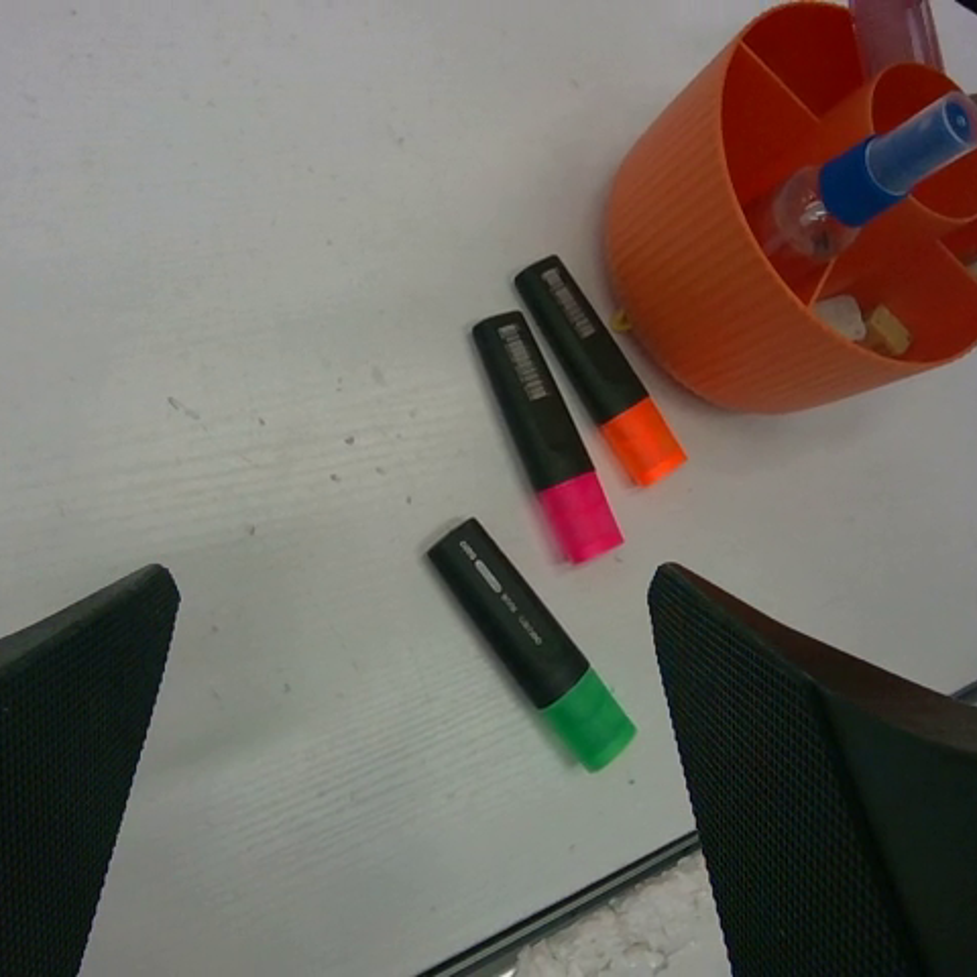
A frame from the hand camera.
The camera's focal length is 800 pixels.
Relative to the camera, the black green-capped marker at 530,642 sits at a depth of 29.4 centimetres.
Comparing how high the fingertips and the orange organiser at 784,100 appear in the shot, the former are lower.
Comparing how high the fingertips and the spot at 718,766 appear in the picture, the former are higher.
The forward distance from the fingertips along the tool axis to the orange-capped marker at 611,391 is 17.1 centimetres.
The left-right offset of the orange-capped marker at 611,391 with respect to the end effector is 7.8 centimetres right.
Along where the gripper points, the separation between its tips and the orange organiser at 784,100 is 21.7 centimetres.
